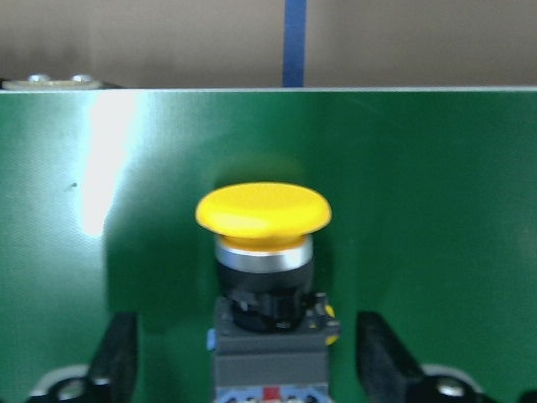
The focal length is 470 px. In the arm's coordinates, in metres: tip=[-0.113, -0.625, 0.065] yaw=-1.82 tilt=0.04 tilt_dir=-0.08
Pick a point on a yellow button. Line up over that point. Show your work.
Yellow button: at (261, 215)
Spot straight below the gripper: (252, 330)
Gap right in the picture ≈ 0.002 m
Gap up in the picture ≈ 0.044 m
Picture right, in the arm's axes = (cos(yaw), sin(yaw)) = (cos(-1.82), sin(-1.82)) = (-0.247, -0.969)
Picture up, in the arm's axes = (-sin(yaw), cos(yaw)) = (0.969, -0.247)
Move = gap right × picture right + gap up × picture up = 0.002 × (-0.247, -0.969) + 0.044 × (0.969, -0.247) = (0.042, -0.013) m
New position = tip + move = (-0.113, -0.625) + (0.042, -0.013) = (-0.071, -0.638) m
Distance to move = √(0.042² + (-0.013)²) = 0.044 m
Lined up to begin with (within 0.02 m)? 0.044 ≥ 0.02, so no
